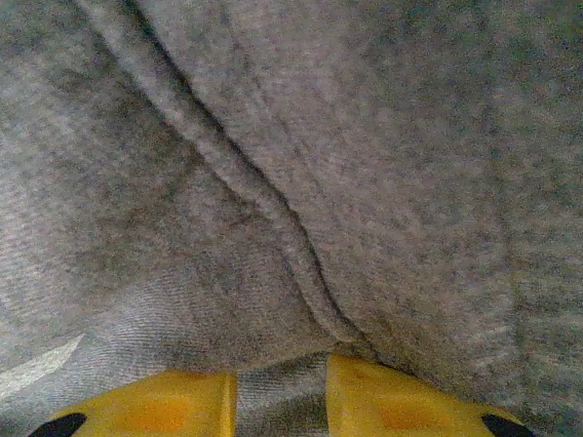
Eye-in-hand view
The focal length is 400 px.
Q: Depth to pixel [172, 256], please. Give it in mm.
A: Roughly 77 mm.
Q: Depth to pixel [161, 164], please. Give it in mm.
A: Roughly 67 mm.
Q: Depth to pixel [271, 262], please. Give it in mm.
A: Roughly 76 mm.
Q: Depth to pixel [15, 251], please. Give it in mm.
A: Roughly 68 mm.
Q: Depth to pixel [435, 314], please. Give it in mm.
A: Roughly 62 mm.
